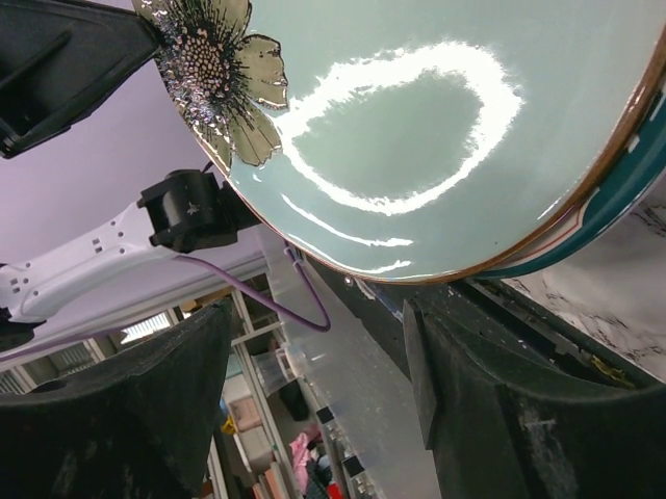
Q: How far into the scene is point (232, 280), counting from the camera? [centimeters]
A: 39.9 centimetres or so.
Q: Given point (433, 235) and point (107, 368), return the one closer to the camera.
A: Point (107, 368) is nearer.
Q: the depth at point (517, 166)? [centimeters]
A: Roughly 10.6 centimetres from the viewpoint.
Q: Please tell me the depth of point (593, 378) as seen from the camera. [centimeters]
A: Approximately 16.0 centimetres.
Q: Tell me the distance between point (193, 225) and point (353, 374). [centimeters]
A: Approximately 26.9 centimetres.
